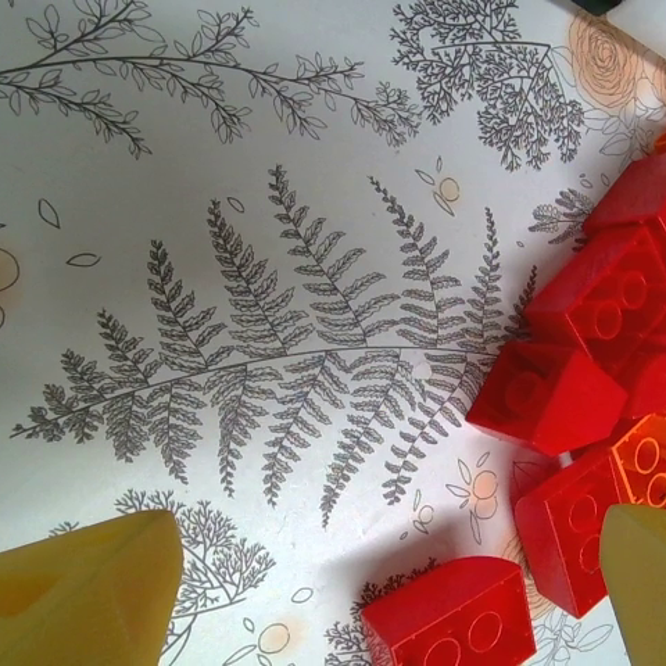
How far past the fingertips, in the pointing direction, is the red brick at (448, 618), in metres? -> about 0.033 metres
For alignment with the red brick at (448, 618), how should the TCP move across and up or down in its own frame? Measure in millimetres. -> 17 millimetres right / 67 millimetres down
